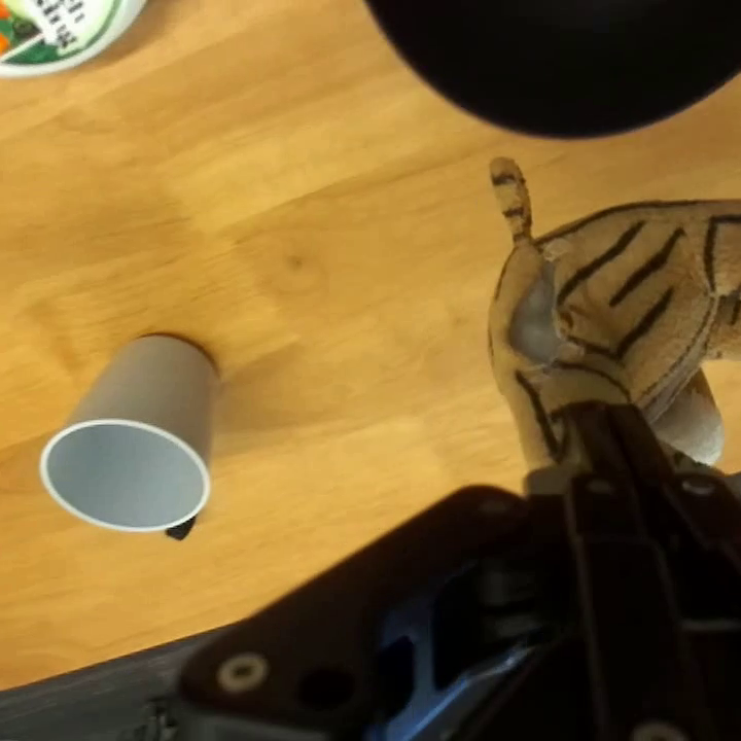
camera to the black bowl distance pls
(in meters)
0.309 m.
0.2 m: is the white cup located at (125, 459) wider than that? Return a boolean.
False
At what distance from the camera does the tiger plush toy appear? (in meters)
0.186 m.
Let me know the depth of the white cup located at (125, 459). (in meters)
0.405 m.
